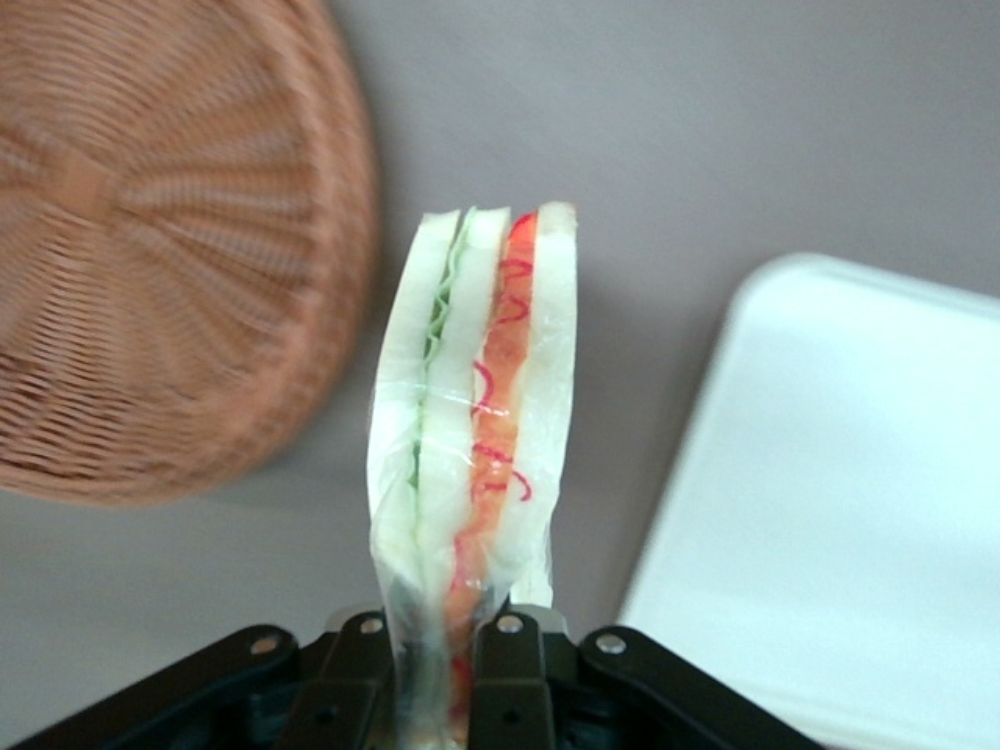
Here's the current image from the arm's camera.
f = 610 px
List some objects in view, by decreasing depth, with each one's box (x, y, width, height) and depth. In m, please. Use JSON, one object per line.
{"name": "white plastic tray", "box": [620, 256, 380, 494], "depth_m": 0.330}
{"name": "brown wicker basket", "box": [0, 0, 377, 505], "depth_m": 0.283}

